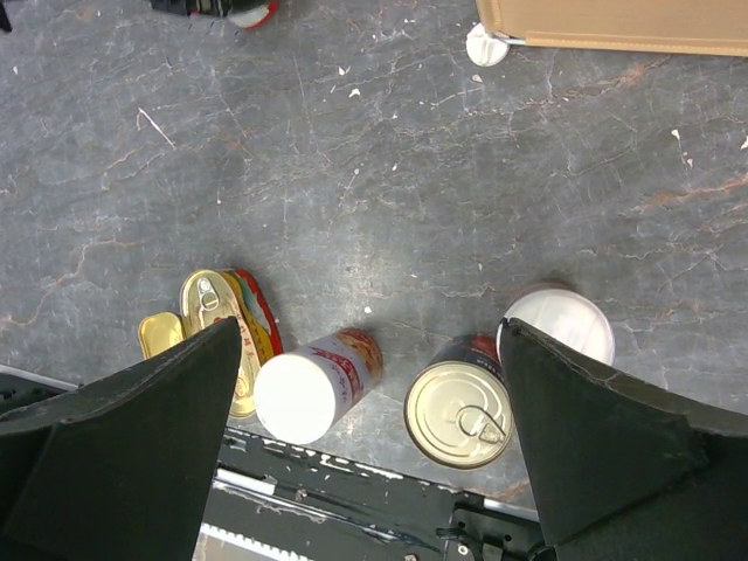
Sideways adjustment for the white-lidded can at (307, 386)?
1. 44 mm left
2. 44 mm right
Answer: 1. 44 mm left
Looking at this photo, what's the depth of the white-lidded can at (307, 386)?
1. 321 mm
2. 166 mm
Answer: 1. 321 mm
